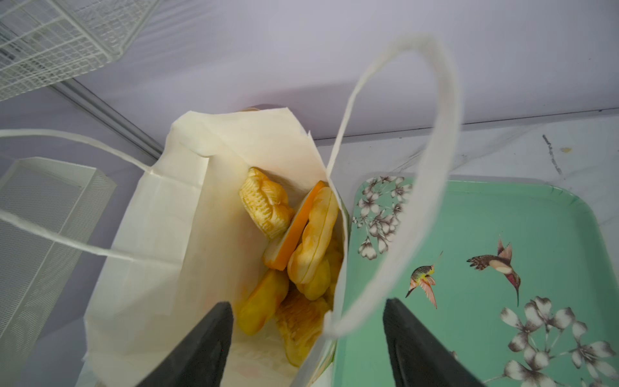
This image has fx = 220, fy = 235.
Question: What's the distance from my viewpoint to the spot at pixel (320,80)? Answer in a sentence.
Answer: The spot at pixel (320,80) lies at roughly 37.6cm from the camera.

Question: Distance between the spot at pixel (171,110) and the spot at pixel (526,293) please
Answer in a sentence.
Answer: Going straight from the spot at pixel (171,110) to the spot at pixel (526,293) covers 68.0cm.

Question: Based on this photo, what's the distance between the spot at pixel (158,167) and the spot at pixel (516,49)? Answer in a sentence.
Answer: The direct distance between the spot at pixel (158,167) and the spot at pixel (516,49) works out to 47.3cm.

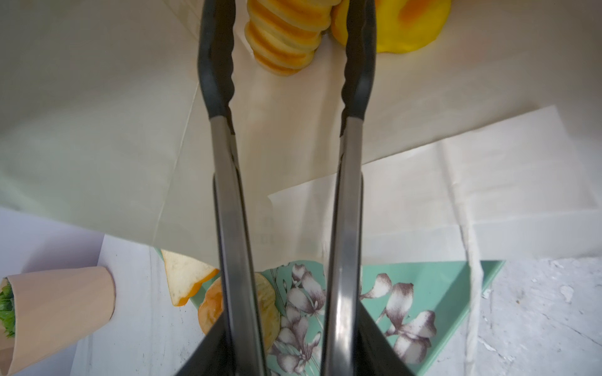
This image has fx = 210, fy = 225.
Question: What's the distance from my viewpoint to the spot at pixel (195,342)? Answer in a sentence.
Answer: The spot at pixel (195,342) lies at roughly 29.7cm from the camera.

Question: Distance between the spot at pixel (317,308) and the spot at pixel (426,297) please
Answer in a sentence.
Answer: Going straight from the spot at pixel (317,308) to the spot at pixel (426,297) covers 9.6cm.

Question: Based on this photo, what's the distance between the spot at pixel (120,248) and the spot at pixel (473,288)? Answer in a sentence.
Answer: The direct distance between the spot at pixel (120,248) and the spot at pixel (473,288) works out to 53.5cm.

